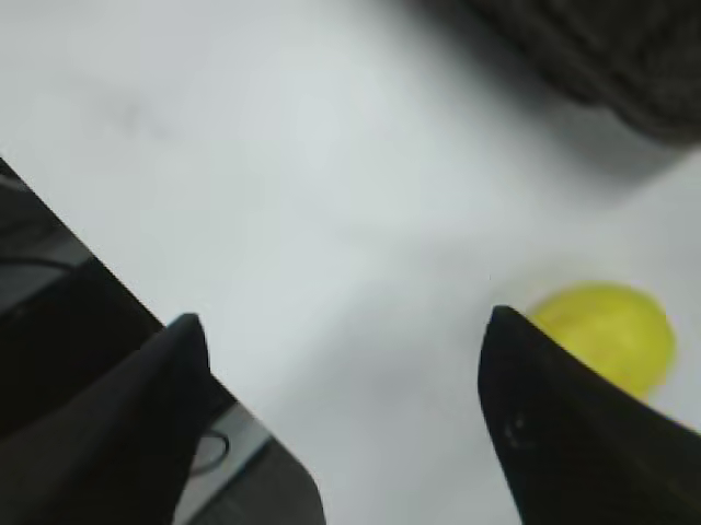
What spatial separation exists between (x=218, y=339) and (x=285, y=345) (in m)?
0.039

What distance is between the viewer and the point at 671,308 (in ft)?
0.936

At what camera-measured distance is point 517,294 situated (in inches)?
11.31

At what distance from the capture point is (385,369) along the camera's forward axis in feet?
0.993

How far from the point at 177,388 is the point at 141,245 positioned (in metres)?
0.225

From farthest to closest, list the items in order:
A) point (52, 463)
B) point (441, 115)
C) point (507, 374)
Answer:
1. point (441, 115)
2. point (507, 374)
3. point (52, 463)

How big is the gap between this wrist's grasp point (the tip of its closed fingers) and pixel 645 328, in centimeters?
16.2

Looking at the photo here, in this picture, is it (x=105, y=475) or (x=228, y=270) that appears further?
(x=228, y=270)

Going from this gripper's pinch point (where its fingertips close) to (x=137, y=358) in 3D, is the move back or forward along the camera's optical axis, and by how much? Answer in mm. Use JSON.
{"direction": "back", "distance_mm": 25}

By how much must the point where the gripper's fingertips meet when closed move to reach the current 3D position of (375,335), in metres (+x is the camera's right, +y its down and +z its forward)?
(0.014, 0.026, 0.179)

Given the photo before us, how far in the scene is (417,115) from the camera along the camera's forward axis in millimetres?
279

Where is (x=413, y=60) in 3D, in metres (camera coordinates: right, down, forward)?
(0.031, -0.093, 0.275)

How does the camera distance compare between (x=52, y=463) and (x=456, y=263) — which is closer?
(x=52, y=463)

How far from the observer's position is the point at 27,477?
2.49 inches

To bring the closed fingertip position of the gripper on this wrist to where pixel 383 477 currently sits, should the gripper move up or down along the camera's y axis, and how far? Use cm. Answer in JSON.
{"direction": "down", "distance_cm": 11.1}

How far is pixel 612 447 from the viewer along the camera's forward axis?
0.070 meters

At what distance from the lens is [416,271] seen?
29.2cm

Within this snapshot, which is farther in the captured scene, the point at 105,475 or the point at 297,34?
the point at 297,34

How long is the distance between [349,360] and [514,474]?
204 mm

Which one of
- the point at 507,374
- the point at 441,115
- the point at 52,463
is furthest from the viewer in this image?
the point at 441,115

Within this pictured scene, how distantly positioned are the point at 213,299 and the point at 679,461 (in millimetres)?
268

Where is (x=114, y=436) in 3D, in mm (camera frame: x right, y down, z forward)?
(-33, 27, 75)

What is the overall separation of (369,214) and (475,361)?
0.100m

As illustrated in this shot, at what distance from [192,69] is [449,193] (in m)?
0.152

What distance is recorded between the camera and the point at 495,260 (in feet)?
0.935

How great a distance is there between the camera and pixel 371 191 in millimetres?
287

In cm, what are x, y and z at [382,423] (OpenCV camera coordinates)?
(1.7, 10.3, 30.7)
